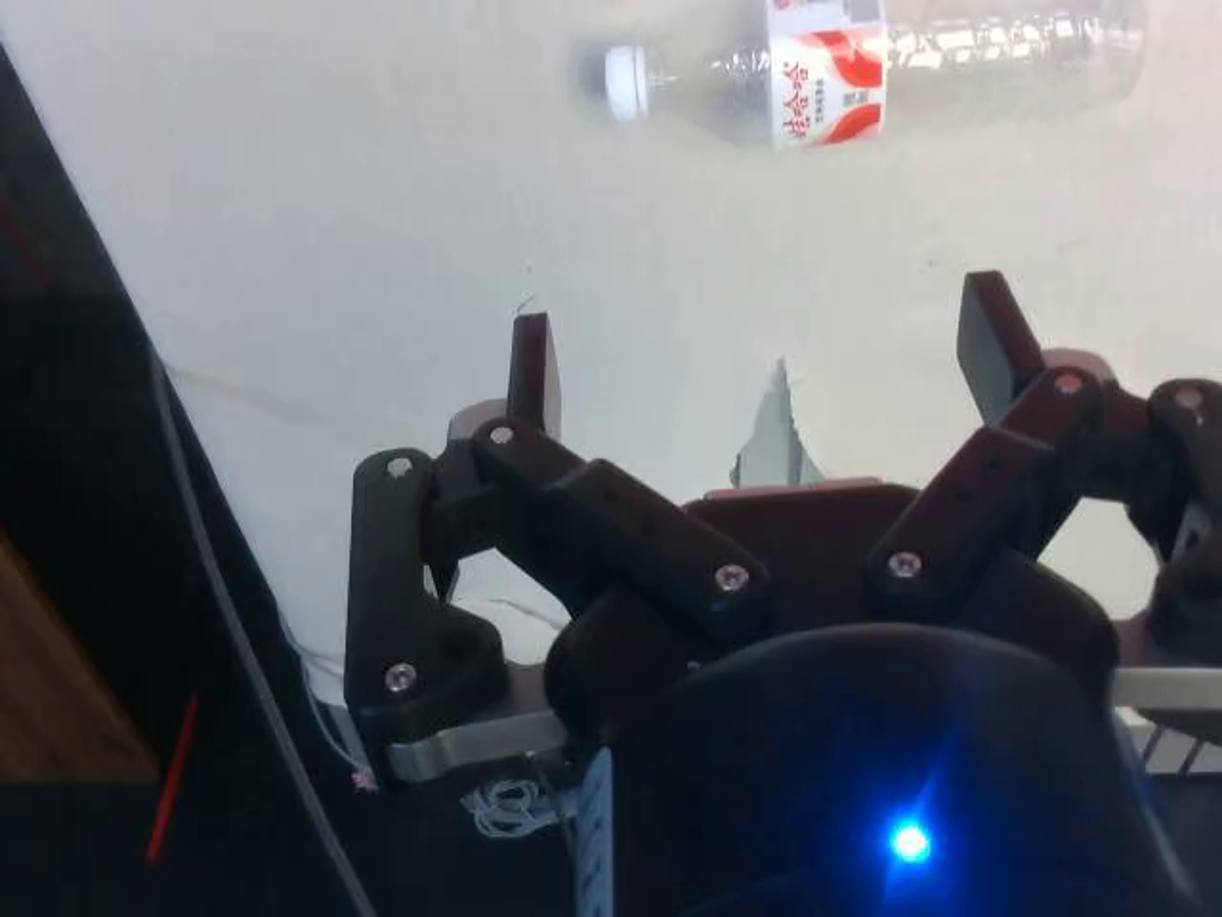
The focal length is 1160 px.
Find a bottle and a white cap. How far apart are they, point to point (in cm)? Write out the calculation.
Bottle: at (787, 75), depth ≈ 49.5 cm
White cap: at (625, 62), depth ≈ 51.5 cm
Gap across the image ≈ 7.0 cm
Depth gap = 51.5 - 49.5 = 2.0 cm
Straight-line distance = √(gap across the image² + depth gap²) = √(7.0² + 2.0²) = 7.3 cm
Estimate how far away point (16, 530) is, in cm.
137.5
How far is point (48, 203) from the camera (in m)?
1.563
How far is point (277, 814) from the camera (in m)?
1.153
